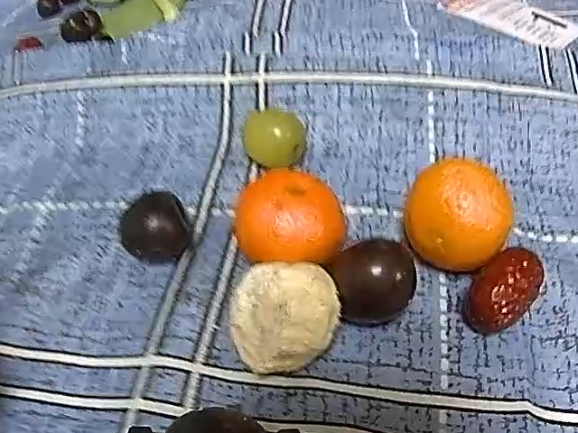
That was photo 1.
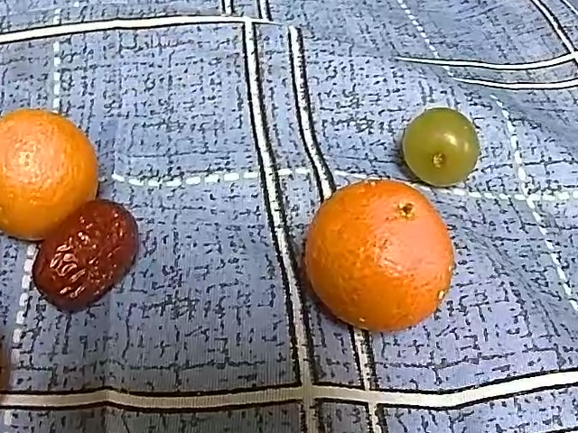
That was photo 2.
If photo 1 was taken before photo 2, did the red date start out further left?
no
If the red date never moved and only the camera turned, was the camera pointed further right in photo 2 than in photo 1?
yes
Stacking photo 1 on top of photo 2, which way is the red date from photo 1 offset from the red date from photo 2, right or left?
right
